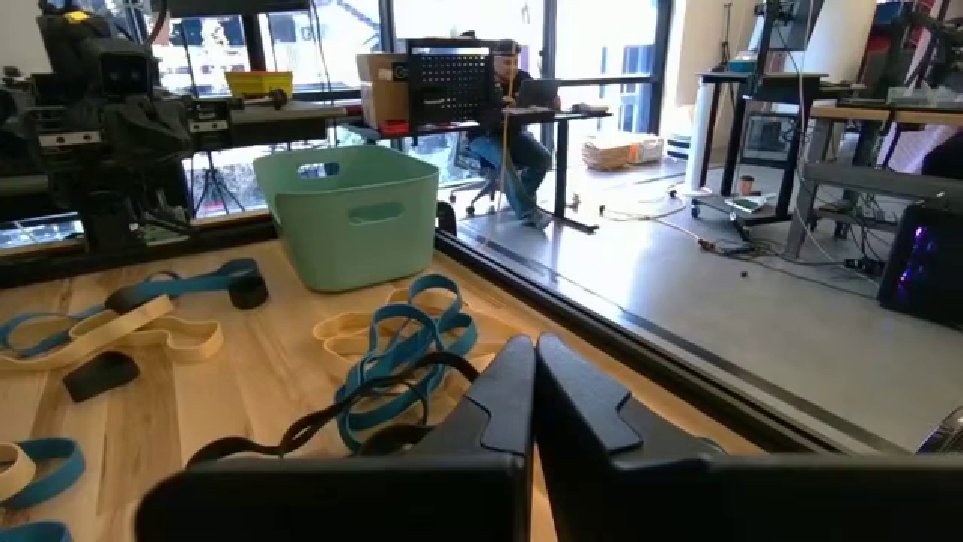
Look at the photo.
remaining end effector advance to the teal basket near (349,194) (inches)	15.1
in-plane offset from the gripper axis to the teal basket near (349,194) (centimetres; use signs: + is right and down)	-15.2, 4.3
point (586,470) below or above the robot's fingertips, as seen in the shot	below
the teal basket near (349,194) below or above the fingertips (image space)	above
